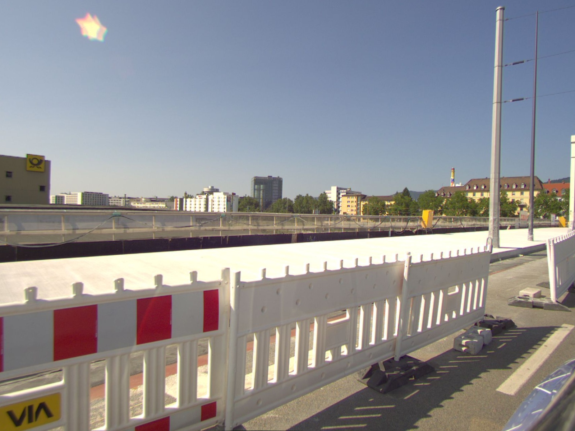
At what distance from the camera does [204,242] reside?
1163 centimetres

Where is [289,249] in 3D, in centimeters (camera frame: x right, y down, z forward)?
(4, 105, 1152)

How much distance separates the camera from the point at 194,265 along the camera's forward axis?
7.95m

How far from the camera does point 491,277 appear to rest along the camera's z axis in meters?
9.01

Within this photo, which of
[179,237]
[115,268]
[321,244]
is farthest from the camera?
[321,244]

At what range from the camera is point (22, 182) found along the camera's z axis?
240 feet

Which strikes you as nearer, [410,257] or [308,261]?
[308,261]

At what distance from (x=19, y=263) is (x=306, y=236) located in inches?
402

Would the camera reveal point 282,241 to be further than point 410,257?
Yes

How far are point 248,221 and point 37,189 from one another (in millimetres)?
82872

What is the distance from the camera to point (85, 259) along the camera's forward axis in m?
8.05

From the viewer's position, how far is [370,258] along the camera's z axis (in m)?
10.3

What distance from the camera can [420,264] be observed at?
375 inches

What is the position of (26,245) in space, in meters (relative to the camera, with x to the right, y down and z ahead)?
(-6.23, 0.69, 8.07)

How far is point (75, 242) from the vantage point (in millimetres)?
8853

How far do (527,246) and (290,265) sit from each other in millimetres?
12760

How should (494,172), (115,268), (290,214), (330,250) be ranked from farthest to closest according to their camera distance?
1. (494,172)
2. (290,214)
3. (330,250)
4. (115,268)

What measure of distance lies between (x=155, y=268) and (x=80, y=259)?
2.10 m

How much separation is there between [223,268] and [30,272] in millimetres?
3731

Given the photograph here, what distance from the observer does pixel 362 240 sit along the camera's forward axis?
1544 centimetres

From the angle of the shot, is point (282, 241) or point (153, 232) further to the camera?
point (282, 241)

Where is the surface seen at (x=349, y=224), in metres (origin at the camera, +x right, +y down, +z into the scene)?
(2.92, 0.41, 17.20)

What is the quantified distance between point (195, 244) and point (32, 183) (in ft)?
272
